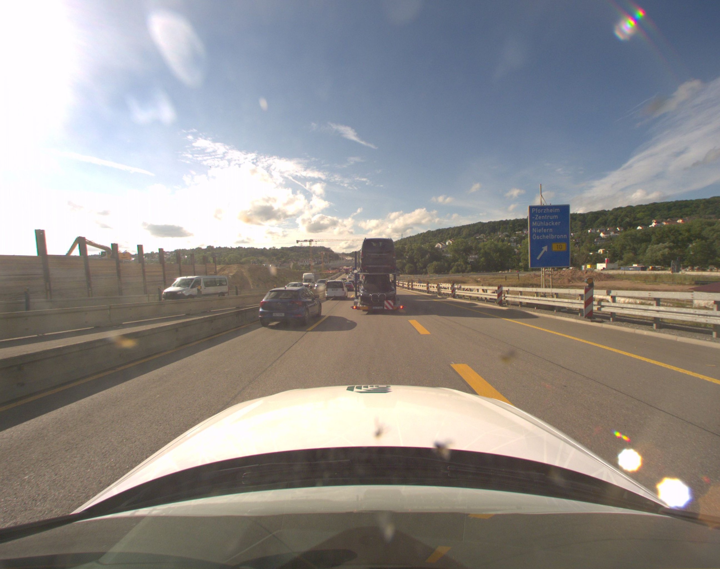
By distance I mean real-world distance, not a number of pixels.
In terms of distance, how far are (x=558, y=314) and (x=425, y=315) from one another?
533 centimetres

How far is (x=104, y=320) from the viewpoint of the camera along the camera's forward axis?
407 inches

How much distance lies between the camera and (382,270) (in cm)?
1518

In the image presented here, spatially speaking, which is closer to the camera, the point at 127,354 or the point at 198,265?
the point at 127,354

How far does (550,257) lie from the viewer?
42.9 feet

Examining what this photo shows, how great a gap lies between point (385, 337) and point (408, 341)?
83 centimetres

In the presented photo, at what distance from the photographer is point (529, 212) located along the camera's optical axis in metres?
13.1

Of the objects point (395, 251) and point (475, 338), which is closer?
point (475, 338)

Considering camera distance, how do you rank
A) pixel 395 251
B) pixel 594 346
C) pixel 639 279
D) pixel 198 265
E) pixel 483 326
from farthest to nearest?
pixel 639 279 > pixel 198 265 > pixel 395 251 > pixel 483 326 > pixel 594 346

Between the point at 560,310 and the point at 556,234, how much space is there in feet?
12.0

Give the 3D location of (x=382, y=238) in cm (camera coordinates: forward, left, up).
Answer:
(1360, -87, 219)

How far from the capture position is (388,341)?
7.00 metres

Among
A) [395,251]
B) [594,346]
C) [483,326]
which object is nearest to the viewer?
[594,346]

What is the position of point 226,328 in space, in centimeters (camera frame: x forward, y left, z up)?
(899, 462, -150)

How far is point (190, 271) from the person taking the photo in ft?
127

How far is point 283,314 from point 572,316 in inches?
434

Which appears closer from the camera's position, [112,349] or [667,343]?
[112,349]

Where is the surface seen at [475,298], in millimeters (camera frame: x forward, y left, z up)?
(22151, -9080, -1283)

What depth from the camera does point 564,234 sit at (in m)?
13.1

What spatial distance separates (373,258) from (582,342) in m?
8.97

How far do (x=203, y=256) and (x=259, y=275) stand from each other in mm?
12028

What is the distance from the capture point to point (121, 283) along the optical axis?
27442 mm

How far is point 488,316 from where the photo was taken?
11.8m
